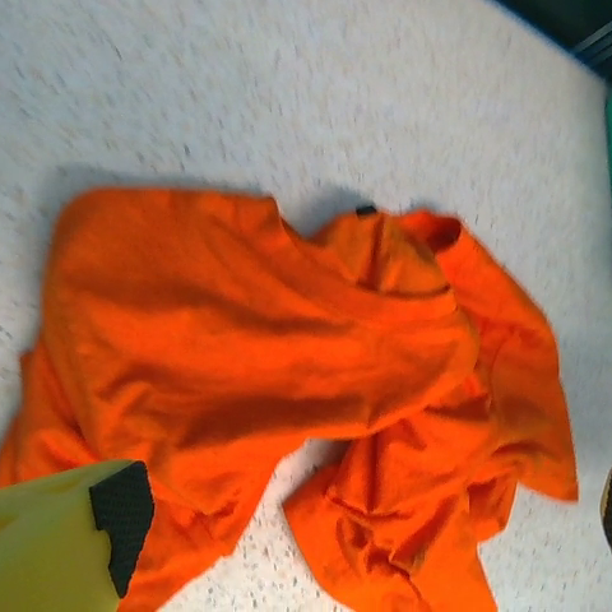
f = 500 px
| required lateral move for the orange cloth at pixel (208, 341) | left |
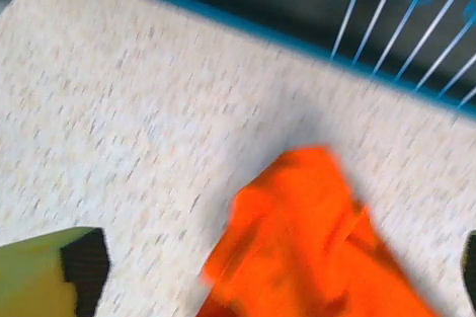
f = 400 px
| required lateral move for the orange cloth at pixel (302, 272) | right |
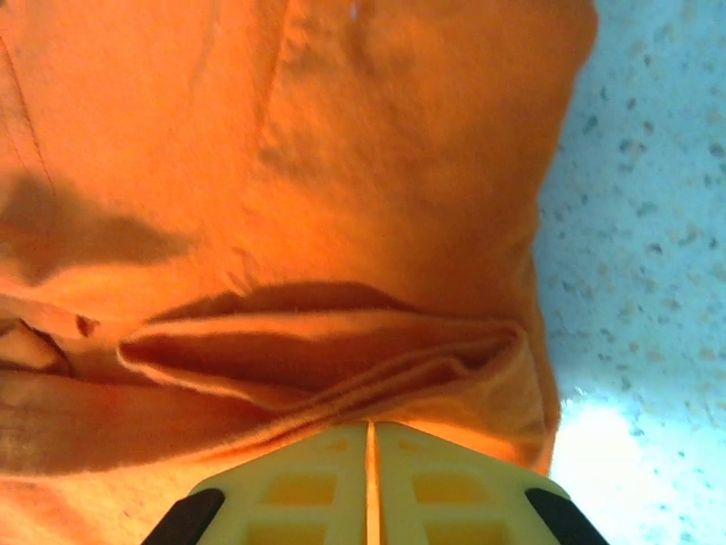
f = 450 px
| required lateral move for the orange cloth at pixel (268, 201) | left |
